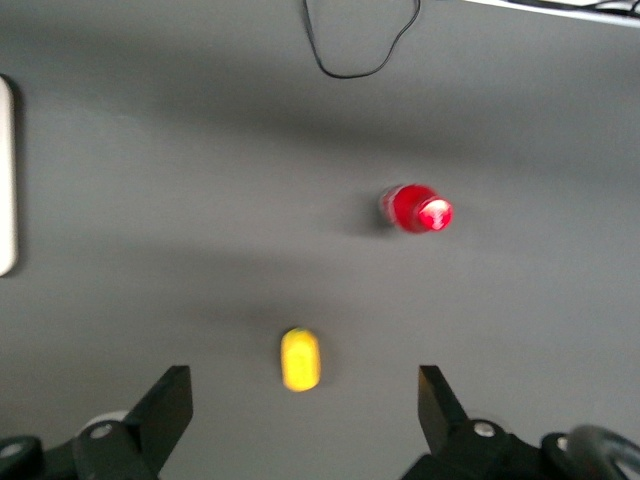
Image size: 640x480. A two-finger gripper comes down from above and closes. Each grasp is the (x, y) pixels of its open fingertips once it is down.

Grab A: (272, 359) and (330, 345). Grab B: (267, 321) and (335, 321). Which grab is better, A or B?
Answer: A

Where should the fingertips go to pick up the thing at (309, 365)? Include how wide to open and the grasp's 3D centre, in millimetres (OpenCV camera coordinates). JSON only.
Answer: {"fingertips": [[277, 358], [326, 354]], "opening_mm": 65, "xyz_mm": [-30, 154, 510]}

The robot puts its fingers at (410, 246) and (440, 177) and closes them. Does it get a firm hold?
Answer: Yes

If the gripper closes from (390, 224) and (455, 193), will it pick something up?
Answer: Yes

